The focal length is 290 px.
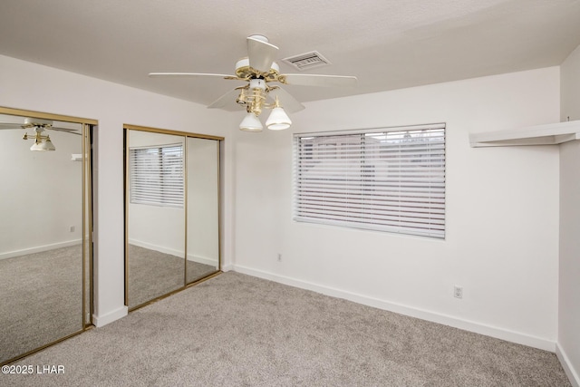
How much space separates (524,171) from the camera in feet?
8.21

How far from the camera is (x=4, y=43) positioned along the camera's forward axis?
77.7 inches

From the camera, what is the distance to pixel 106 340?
2564 mm

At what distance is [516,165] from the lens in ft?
8.30

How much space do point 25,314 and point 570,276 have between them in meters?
4.40

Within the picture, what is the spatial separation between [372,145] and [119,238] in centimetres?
294

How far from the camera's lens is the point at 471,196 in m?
2.72

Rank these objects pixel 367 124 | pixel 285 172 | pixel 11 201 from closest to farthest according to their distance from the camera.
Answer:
pixel 11 201 < pixel 367 124 < pixel 285 172

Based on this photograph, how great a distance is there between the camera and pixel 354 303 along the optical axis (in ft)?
10.9

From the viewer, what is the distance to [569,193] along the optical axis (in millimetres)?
2182

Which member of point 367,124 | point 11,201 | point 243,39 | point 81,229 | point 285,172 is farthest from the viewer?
point 285,172

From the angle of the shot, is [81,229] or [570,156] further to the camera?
[81,229]

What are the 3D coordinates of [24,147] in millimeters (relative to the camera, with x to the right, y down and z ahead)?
(-2211, -385, 2383)

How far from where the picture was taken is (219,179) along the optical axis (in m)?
4.21

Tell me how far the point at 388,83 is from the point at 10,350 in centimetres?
403

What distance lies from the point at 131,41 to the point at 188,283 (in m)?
2.90

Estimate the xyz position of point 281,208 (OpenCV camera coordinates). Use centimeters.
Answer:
(-12, 21, 387)

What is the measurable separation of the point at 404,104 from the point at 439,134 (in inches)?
18.7

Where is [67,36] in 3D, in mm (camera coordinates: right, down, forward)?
(-1474, -1039, 1893)

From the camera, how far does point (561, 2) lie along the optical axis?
4.94 feet

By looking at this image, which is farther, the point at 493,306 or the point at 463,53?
the point at 493,306

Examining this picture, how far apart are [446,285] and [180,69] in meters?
3.22

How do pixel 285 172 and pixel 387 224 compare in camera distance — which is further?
pixel 285 172
